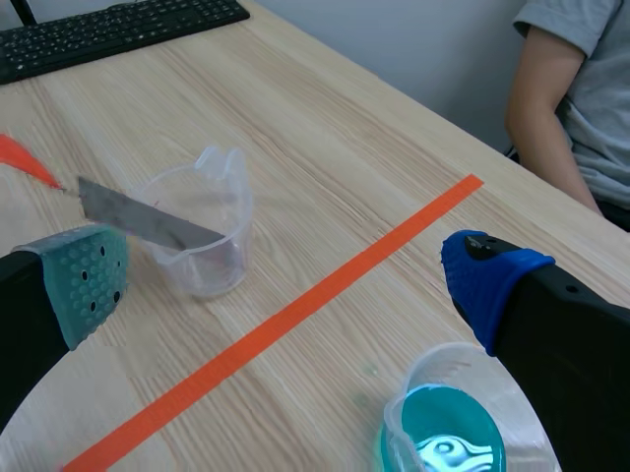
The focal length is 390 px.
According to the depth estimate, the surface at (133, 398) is 11.4 in from the camera.
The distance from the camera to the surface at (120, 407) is 11.2 in.
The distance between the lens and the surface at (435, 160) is 18.6 in.
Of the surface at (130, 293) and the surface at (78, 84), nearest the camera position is the surface at (130, 293).
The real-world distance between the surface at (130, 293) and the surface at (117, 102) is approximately 11.7 in.
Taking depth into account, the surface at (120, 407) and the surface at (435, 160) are 16.1 in apart.
